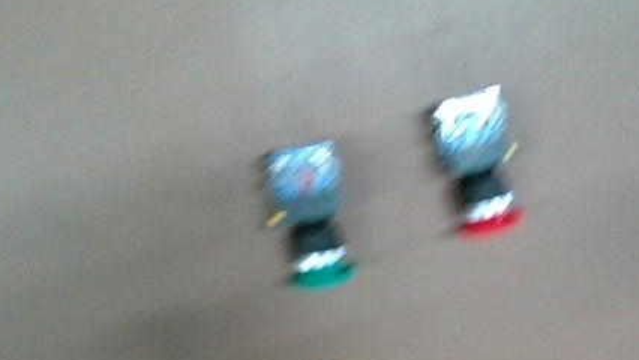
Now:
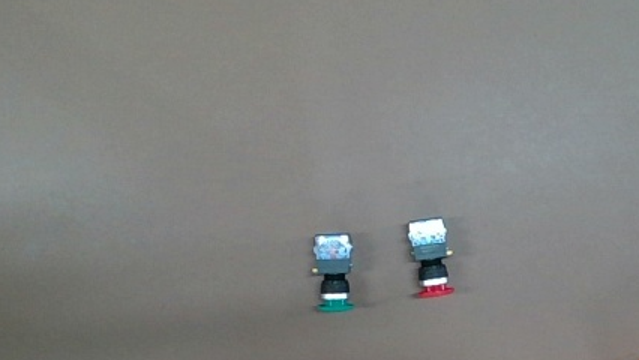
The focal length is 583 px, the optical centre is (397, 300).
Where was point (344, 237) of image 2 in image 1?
[322, 149]
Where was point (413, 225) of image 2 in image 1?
[446, 107]
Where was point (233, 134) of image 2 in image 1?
out of view
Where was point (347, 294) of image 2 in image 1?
[338, 252]
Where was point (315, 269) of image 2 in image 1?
[276, 216]
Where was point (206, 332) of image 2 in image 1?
[99, 354]
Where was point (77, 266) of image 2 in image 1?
out of view
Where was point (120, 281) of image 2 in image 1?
out of view
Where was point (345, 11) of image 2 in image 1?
out of view
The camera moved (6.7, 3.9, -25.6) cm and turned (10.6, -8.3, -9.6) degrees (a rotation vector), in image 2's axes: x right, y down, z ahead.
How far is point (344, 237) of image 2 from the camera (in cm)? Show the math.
In image 1: (322, 149)
Lens distortion: small
Corrected for the turn = (322, 149) rotated by (-10.6, 8.3, 9.6) degrees = (424, 257)
Parallax in x = 424 - 344 = 80 px
Pixels from centre = 424 - 397 = 27 px
Depth = (focal length * move right - pixels from centre * move ahead) / parallax = (583 * 6.7 - 27 * (-25.6)) / 80 = (3906.1 - (-691.2)) / 80 = 4597.3 / 80 = 57.5 cm
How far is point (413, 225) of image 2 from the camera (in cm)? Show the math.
In image 1: (446, 107)
Lens distortion: small
Corrected for the turn = (446, 107) rotated by (-10.6, 8.3, 9.6) degrees = (551, 235)
Parallax in x = 551 - 413 = 138 px
Pixels from centre = 551 - 397 = 154 px
Depth = (focal length * move right - pixels from centre * move ahead) / parallax = (583 * 6.7 - 154 * (-25.6)) / 138 = (3906.1 - (-3942.4)) / 138 = 7848.5 / 138 = 56.9 cm
